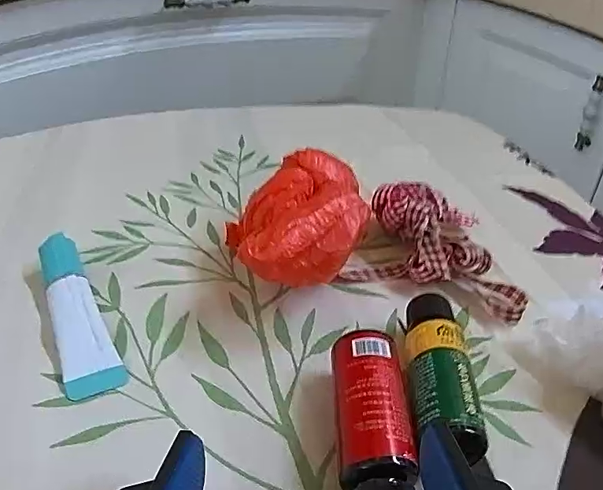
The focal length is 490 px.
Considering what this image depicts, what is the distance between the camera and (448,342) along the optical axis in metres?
0.159

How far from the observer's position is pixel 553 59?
2.000 feet

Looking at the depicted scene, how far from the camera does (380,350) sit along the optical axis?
0.155 m

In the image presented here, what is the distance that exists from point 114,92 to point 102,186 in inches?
14.48

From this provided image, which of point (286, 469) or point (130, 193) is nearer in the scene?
point (286, 469)

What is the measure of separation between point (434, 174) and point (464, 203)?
4.1cm

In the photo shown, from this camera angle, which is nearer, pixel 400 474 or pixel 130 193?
pixel 400 474

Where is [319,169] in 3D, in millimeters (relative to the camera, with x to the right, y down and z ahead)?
(8, -35, 218)

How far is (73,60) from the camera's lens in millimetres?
532

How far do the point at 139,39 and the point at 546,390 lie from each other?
60.1 centimetres

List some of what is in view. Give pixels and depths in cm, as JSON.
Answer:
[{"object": "green bottle", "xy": [443, 379], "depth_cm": 14.6}, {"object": "red bottle", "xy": [374, 414], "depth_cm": 13.5}]

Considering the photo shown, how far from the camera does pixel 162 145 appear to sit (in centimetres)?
33.7

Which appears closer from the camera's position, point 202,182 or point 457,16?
point 202,182

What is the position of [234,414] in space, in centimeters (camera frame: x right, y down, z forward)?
(-2.3, 5.6, 15.4)

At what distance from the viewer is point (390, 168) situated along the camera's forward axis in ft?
1.070

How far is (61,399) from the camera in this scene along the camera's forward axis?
0.151 meters

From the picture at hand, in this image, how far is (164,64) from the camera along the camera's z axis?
0.604 m

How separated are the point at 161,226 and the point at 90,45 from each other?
426mm
